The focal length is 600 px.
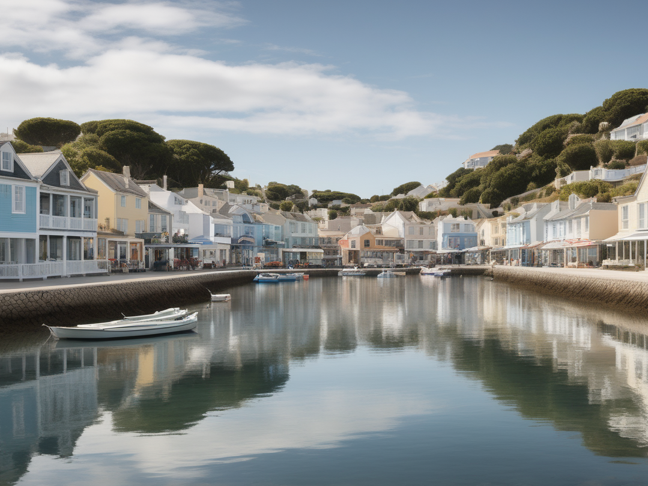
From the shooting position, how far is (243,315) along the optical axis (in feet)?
112

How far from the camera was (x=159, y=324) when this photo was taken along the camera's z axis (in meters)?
24.7

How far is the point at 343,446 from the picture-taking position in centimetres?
1130

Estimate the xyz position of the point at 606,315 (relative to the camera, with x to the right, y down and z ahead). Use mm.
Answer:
(14953, 3821, 31235)

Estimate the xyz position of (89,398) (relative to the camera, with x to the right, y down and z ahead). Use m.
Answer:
(-5.84, 3.89, 15.38)

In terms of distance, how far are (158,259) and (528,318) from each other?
123 ft

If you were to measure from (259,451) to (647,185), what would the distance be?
1723 inches

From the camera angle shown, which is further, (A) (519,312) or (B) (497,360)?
(A) (519,312)

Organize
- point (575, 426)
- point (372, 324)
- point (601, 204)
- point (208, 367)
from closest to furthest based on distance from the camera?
point (575, 426), point (208, 367), point (372, 324), point (601, 204)

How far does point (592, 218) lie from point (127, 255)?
42.7 meters

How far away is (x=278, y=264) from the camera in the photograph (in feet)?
260

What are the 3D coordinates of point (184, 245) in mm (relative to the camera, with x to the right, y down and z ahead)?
(-12663, 222, 55635)

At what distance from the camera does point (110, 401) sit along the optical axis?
1504 centimetres

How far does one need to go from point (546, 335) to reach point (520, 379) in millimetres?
9251

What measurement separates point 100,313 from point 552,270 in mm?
40156

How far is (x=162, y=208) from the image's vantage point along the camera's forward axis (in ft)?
205

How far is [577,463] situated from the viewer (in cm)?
1013

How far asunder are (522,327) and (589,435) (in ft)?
54.4

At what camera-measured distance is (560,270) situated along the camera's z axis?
53535 mm

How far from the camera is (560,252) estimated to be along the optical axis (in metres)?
67.3

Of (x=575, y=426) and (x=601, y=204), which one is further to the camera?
(x=601, y=204)

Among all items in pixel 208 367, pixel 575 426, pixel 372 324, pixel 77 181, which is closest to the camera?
pixel 575 426

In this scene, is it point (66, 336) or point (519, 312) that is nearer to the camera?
point (66, 336)
